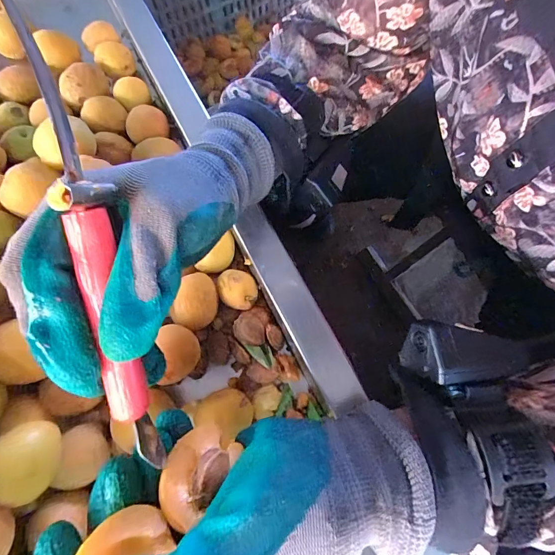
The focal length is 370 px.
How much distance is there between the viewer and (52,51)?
1.095 ft

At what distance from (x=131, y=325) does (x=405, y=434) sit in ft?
0.451

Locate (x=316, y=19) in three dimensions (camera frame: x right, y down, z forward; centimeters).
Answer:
(2.9, -19.6, 25.3)

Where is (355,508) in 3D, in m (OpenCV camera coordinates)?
(0.031, 0.091, 0.160)

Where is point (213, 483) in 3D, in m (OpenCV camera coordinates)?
(-0.030, 0.094, 0.185)

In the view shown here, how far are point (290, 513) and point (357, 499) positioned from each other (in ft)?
0.104

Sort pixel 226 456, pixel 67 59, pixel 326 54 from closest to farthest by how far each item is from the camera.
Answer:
pixel 226 456 < pixel 326 54 < pixel 67 59

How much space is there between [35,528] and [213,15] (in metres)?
0.808

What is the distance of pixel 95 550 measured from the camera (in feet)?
0.532

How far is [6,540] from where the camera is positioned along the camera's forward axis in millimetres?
220

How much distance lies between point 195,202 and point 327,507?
5.32 inches

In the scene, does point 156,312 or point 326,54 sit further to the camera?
point 326,54

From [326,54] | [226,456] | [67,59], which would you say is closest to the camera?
[226,456]

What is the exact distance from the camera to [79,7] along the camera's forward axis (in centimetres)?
40.1

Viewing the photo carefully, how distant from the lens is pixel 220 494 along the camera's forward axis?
0.561 feet

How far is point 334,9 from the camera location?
0.242 m

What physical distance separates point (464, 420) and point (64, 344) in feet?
0.632

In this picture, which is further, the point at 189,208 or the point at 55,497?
the point at 55,497

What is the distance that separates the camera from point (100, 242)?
148 millimetres

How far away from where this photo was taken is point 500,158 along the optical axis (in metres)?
0.216

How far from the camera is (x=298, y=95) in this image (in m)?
0.250

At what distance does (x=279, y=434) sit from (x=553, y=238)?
208mm

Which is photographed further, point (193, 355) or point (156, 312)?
point (193, 355)
